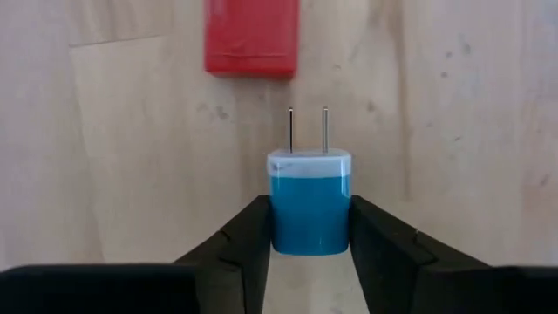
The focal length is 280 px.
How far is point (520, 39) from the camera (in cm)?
11.1
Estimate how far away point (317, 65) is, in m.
0.115
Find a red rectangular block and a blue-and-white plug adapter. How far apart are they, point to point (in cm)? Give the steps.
Red rectangular block: at (250, 25), depth: about 9.7 cm
Blue-and-white plug adapter: at (309, 173), depth: about 9.2 cm
Difference in the image plane: about 5.4 cm
Depth difference = 9.7 - 9.2 = 0.5 cm
Straight-line distance = sqrt(difference in the image plane^2 + depth difference^2) = sqrt(5.4^2 + 0.5^2) = 5.4 cm
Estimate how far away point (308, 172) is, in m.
0.092
